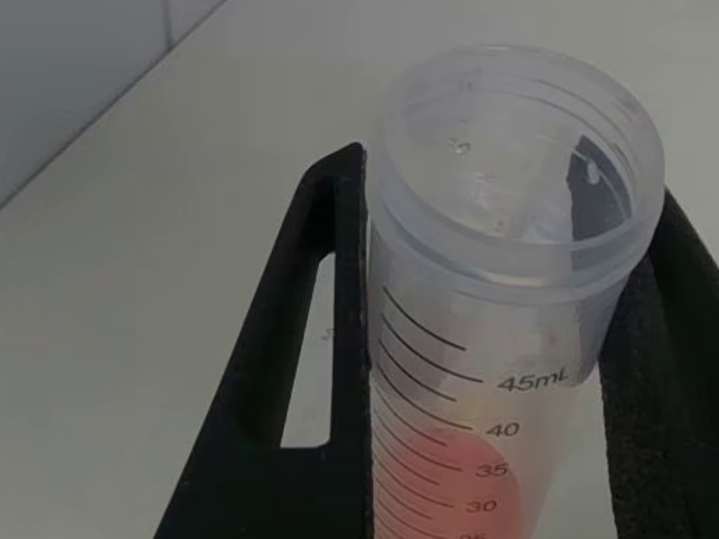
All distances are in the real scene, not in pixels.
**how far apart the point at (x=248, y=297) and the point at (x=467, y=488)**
30 cm.

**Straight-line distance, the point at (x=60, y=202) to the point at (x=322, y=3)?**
23 cm.

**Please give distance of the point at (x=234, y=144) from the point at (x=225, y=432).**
41 cm.

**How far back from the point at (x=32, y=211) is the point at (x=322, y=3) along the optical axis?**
14 cm.

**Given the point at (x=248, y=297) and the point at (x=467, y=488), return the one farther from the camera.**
The point at (x=248, y=297).

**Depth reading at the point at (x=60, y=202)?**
44 cm.

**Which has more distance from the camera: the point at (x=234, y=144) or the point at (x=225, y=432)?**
The point at (x=234, y=144).

